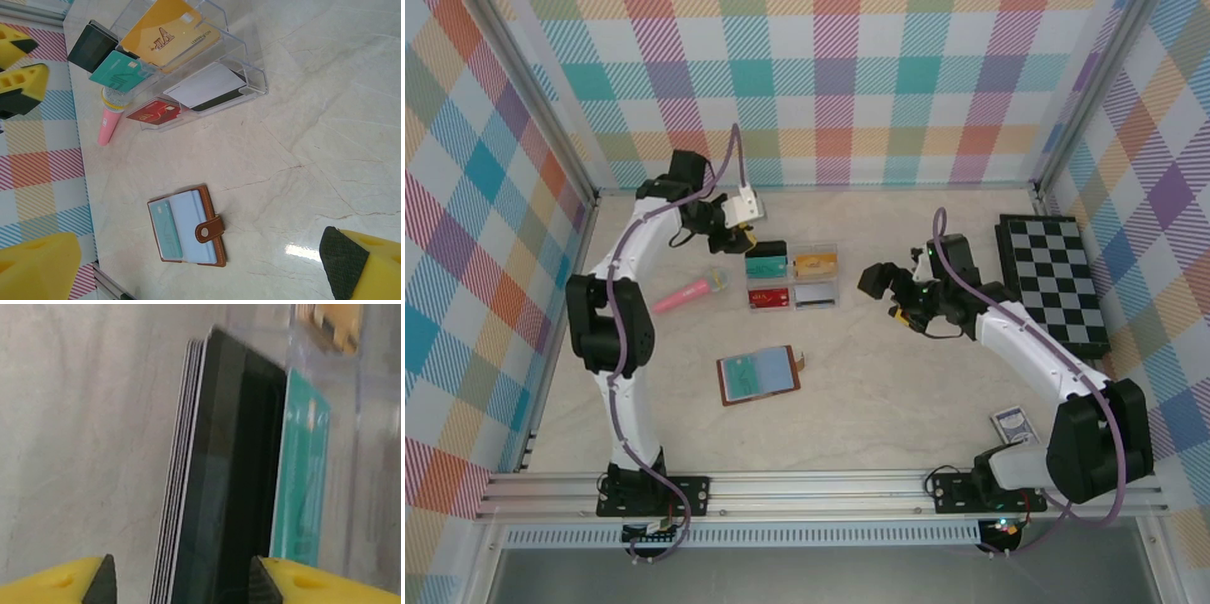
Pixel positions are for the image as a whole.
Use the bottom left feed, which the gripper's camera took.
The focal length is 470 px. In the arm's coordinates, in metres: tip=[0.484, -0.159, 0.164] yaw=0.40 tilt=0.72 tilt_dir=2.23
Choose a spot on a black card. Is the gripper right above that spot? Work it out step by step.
Black card: at (216, 500)
Where the gripper would land: (213, 565)
Gap right in the picture ≈ 0.001 m
Gap up in the picture ≈ 0.018 m
Picture right, in the arm's axes = (cos(yaw), sin(yaw)) = (cos(0.40), sin(0.40)) = (0.921, 0.389)
Picture up, in the arm's axes = (-sin(yaw), cos(yaw)) = (-0.389, 0.921)
Move = gap right * picture right + gap up * picture up = 0.001 * (0.921, 0.389) + 0.018 * (-0.389, 0.921) = (-0.006, 0.017) m
New position = tip + move = (0.484, -0.159) + (-0.006, 0.017) = (0.478, -0.142) m
Distance to move = sqrt((-0.006)^2 + 0.017^2) = 0.018 m
Lined up (within 0.02 m)? 0.018 < 0.02, so yes
